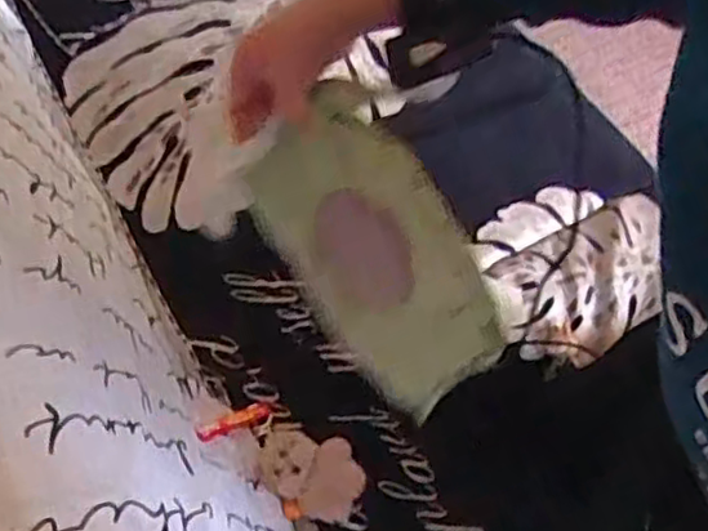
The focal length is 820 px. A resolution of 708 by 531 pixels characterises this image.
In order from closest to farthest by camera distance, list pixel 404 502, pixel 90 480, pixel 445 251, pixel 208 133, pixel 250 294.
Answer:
pixel 90 480 < pixel 445 251 < pixel 404 502 < pixel 250 294 < pixel 208 133

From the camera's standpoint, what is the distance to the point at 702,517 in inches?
33.80

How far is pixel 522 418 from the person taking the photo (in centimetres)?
90.5

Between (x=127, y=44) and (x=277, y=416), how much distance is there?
66.2cm

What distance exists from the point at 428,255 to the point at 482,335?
73 millimetres

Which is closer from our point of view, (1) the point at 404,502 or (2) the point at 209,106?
(1) the point at 404,502

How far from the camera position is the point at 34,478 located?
1.650 feet

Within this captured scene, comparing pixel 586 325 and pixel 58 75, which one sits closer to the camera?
pixel 586 325

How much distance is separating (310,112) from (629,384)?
20.27 inches

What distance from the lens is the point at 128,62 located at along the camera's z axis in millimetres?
1213

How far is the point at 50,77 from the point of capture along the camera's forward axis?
120.3 centimetres

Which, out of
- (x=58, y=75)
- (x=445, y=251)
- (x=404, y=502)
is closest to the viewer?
(x=445, y=251)

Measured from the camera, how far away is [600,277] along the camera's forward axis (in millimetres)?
1053

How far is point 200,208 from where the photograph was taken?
1.006m

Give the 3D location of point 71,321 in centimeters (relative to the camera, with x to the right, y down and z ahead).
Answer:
(-23.8, 4.7, 68.6)

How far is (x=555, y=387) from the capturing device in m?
0.924

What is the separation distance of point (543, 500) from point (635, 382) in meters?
0.167

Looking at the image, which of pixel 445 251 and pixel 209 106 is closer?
pixel 445 251

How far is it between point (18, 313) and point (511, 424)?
0.532 m

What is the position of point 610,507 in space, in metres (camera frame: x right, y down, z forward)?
(0.268, 0.253, 0.859)

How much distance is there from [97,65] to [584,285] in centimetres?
77.0

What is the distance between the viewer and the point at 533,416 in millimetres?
905

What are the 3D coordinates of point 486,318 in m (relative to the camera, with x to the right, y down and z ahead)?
(0.100, 0.040, 0.617)
